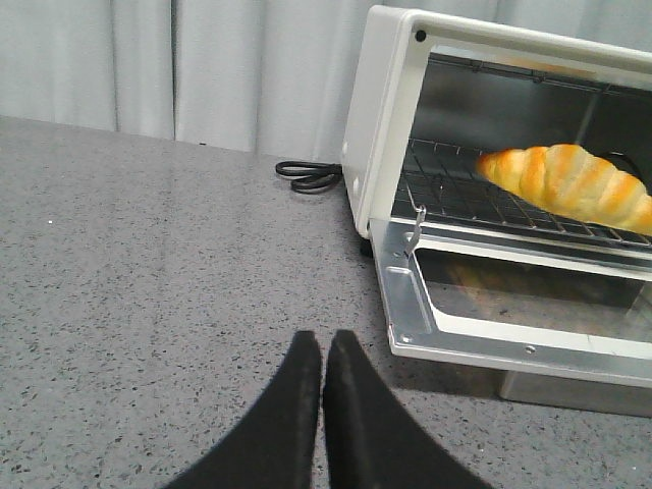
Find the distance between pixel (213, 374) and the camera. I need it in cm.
28.4 cm
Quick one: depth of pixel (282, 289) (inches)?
14.8 in
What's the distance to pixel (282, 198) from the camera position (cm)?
54.2 cm
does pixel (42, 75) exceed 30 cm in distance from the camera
yes
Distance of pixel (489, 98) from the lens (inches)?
23.1 in
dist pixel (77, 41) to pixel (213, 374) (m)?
0.498 m
